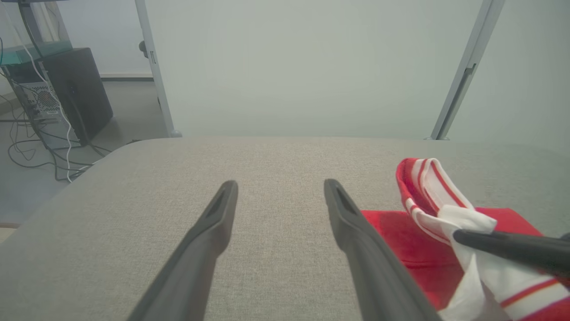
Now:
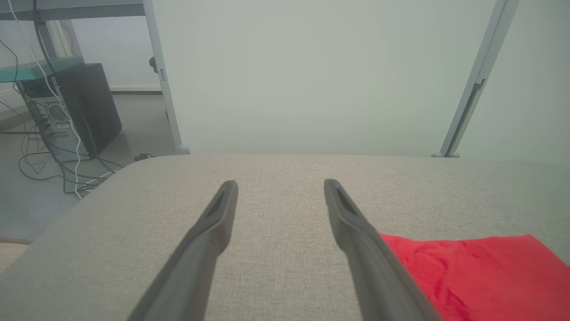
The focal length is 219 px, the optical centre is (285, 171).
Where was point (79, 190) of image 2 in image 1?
[71, 176]
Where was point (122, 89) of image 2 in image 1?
[112, 76]
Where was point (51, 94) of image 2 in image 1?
[40, 79]
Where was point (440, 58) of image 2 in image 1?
[433, 40]
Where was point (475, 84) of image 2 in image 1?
[467, 69]
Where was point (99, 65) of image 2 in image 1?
[88, 49]
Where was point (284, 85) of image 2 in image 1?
[276, 68]
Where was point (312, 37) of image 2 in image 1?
[304, 18]
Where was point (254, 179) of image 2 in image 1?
[245, 158]
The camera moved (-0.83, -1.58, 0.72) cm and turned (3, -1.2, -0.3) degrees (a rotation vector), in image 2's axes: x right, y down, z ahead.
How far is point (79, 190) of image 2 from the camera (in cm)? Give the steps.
In image 1: (71, 176)
Lens distortion: too large to triangulate
Estimated depth ≈ 97.4 cm
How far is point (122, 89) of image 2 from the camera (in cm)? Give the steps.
In image 1: (112, 76)
Lens distortion: too large to triangulate
Estimated depth ≈ 266.4 cm
